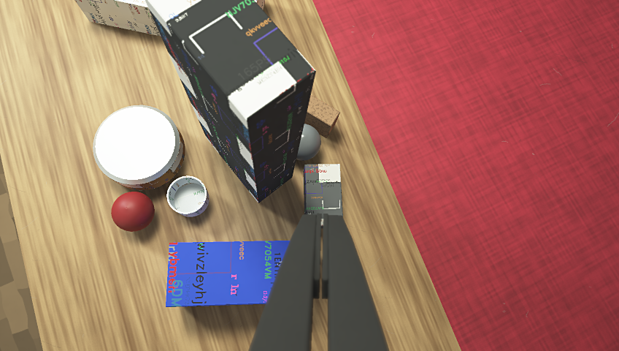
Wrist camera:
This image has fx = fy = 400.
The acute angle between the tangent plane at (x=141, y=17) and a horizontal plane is 90 degrees.
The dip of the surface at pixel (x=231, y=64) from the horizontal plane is 0 degrees.
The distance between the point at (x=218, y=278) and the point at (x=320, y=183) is 5.5 inches.
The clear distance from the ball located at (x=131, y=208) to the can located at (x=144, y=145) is 0.2 inches.
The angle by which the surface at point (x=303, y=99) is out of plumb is 0 degrees.
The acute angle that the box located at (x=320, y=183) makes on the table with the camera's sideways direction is 88 degrees.
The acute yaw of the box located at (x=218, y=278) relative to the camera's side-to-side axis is 2 degrees.
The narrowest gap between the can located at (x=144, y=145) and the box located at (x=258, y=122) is 0.9 inches.
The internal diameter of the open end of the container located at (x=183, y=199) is 1.4 inches.
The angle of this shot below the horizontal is 75 degrees.
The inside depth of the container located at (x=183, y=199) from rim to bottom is 0.9 inches.
